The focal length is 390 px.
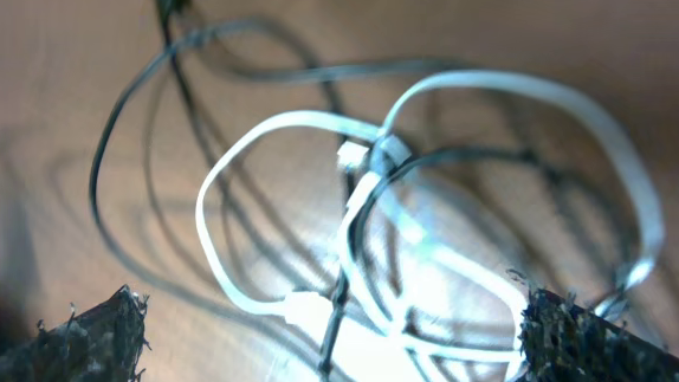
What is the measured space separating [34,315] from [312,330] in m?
0.28

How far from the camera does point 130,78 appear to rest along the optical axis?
0.28 metres

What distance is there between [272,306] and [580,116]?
18.5 cm

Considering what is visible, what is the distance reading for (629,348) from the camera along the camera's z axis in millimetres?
67

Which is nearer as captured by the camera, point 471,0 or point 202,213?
point 471,0

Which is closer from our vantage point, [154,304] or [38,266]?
[154,304]

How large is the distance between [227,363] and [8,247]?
10.56 inches

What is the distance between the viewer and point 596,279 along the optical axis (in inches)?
6.43

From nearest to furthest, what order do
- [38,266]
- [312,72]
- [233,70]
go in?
1. [312,72]
2. [233,70]
3. [38,266]

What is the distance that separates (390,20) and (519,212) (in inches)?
4.45

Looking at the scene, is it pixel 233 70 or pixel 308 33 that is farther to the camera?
pixel 233 70

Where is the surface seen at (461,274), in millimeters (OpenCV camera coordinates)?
(58, 40, 185)

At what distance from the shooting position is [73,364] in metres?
0.07

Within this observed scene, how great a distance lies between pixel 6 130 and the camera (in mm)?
345

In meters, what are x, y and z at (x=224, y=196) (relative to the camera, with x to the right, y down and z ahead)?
(-0.074, 0.004, 0.242)

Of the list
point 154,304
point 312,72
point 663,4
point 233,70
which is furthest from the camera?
point 154,304

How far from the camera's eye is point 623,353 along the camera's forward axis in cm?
6.7

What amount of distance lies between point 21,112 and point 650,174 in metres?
0.45

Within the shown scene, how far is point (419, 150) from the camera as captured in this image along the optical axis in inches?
7.55

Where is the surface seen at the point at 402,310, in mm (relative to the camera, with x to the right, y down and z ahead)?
(32, 61, 197)

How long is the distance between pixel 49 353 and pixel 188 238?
194 mm

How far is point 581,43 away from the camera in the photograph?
164 millimetres

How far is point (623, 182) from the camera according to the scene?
15.9 centimetres
